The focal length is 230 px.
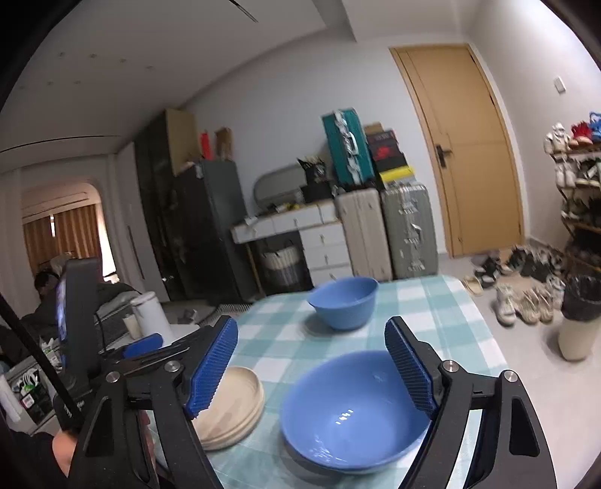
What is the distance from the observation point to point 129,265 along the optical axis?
2575 mm

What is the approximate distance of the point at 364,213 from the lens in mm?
1568

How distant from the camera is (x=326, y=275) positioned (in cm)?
180.7

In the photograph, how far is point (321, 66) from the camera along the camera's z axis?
1694mm

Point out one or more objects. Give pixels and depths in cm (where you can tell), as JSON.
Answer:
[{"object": "blue bowl", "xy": [353, 406], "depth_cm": 26.4}, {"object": "bin", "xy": [579, 320]}, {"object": "floor", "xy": [487, 307], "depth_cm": 102.8}]

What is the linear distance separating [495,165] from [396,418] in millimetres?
2290

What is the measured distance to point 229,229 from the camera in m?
2.045

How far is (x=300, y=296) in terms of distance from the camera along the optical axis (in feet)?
2.567

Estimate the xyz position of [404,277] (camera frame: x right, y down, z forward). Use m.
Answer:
(0.683, 0.122, 1.599)

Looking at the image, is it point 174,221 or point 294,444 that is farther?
point 174,221

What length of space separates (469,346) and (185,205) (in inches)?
94.04

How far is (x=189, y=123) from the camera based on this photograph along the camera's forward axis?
7.128 feet

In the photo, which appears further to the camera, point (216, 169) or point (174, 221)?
point (174, 221)

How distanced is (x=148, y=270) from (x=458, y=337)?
327.6 centimetres

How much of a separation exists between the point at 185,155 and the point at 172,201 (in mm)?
564

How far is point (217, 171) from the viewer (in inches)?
77.19

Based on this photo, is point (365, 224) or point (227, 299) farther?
point (227, 299)

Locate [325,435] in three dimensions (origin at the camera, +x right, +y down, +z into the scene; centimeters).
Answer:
(1.8, 21.6, 22.6)
